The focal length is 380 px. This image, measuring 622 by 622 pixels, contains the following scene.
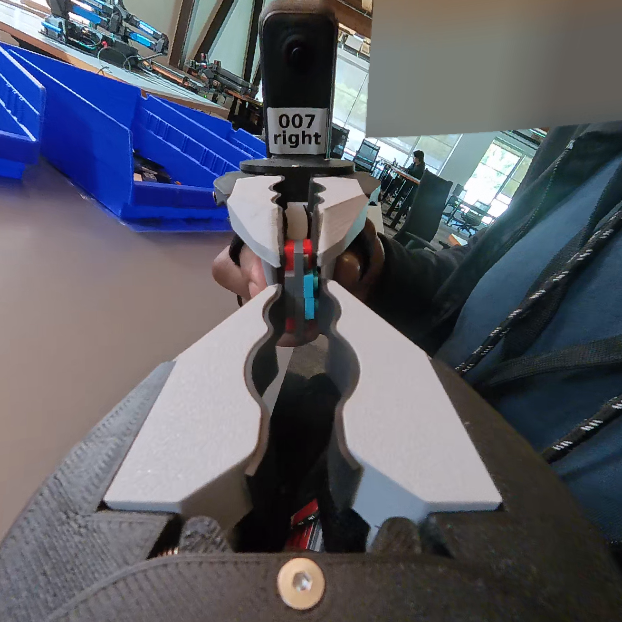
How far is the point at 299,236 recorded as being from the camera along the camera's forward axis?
0.186m

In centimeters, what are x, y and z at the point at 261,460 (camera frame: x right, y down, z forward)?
(-0.9, 2.8, 7.0)

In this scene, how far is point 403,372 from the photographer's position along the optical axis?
0.090 meters

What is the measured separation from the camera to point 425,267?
1.113 feet

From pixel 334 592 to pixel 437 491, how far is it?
2.6cm

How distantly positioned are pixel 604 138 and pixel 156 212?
44.6 centimetres

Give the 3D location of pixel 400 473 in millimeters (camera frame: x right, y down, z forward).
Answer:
(16, 29, 68)

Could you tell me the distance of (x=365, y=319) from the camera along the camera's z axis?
11.0 centimetres

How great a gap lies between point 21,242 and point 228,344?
340 mm

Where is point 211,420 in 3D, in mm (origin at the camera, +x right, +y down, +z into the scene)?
(-21, 23, 77)

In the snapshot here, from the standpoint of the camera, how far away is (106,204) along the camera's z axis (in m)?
0.463

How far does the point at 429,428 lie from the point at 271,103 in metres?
0.234

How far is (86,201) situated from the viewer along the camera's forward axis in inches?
18.06

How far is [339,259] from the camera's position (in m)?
0.215

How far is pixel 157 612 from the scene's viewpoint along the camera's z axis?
0.046 m

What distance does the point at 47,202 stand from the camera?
417 millimetres
